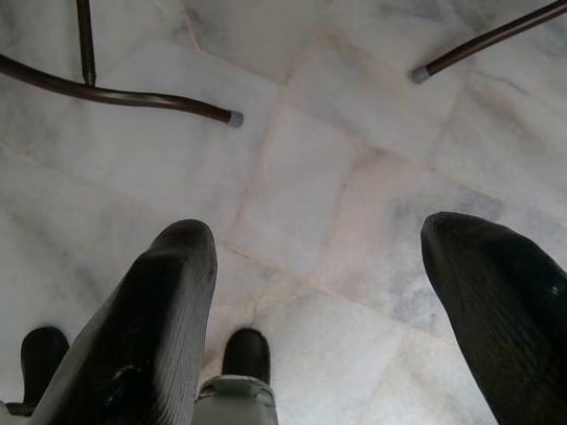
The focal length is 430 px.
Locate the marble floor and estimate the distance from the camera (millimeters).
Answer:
[360, 92], 744 millimeters

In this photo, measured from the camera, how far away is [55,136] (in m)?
0.717

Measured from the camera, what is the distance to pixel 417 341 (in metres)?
0.670

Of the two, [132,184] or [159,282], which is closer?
[159,282]

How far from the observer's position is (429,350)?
26.30 inches

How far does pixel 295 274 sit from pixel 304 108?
11.40 inches

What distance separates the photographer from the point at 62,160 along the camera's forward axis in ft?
2.322

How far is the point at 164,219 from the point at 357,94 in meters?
0.400

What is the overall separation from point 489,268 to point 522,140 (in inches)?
30.70

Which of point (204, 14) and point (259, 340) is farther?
point (204, 14)

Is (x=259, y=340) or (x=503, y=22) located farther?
(x=503, y=22)

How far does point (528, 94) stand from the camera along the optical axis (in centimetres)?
75.7

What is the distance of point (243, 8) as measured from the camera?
785 millimetres

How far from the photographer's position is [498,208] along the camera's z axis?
0.712 meters

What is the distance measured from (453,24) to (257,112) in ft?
1.348

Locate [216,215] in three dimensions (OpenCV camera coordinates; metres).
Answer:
(-0.113, 0.004, 0.696)

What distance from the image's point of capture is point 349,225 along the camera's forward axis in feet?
2.291

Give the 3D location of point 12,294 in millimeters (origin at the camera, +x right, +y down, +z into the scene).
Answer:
(-437, 133, 665)
